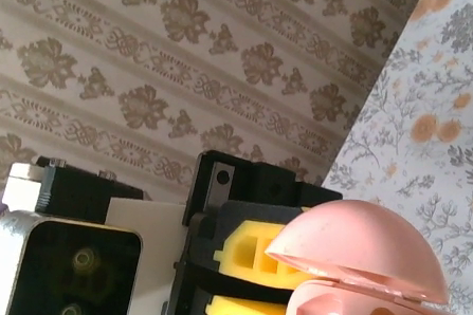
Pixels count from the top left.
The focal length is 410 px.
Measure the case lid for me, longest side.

35 mm.

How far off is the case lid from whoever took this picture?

85 mm.

